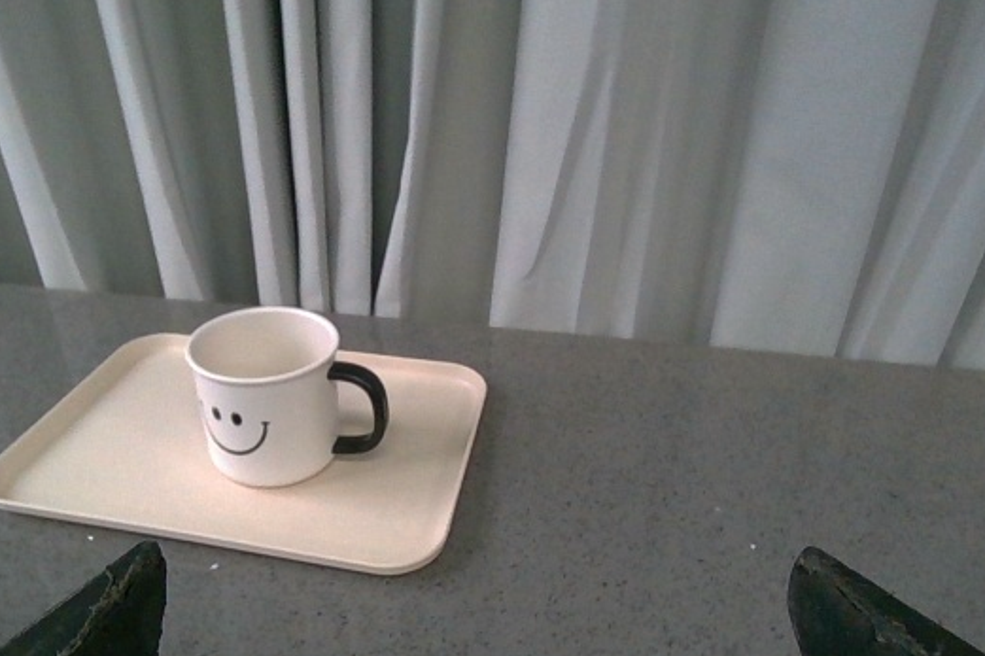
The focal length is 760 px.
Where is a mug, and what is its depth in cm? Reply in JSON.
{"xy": [261, 362], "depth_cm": 50.5}
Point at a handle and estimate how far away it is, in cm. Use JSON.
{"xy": [363, 379], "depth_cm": 46.3}
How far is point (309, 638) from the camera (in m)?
0.387
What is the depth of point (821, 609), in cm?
9.3
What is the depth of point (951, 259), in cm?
54.9
